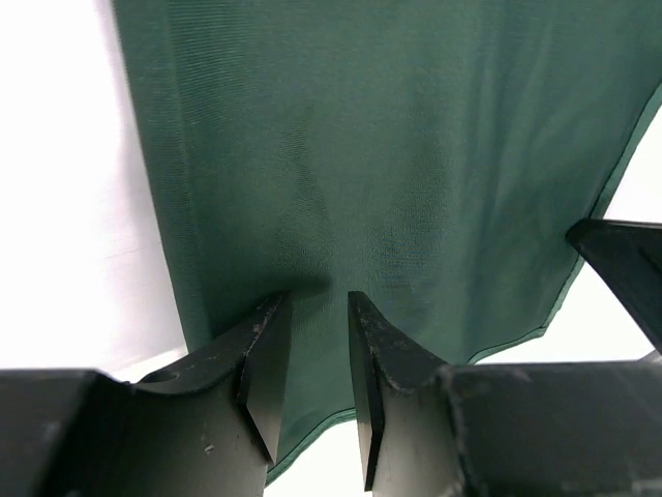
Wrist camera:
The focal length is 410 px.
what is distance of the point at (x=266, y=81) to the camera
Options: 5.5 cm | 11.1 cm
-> 11.1 cm
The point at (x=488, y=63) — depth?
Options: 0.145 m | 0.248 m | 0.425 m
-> 0.145 m
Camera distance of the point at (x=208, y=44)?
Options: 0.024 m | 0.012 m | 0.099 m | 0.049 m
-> 0.099 m
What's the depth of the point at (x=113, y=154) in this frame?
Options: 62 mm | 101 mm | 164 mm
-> 101 mm
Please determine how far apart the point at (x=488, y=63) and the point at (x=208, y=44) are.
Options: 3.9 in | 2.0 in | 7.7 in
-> 3.9 in
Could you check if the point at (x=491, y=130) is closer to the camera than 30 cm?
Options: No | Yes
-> Yes
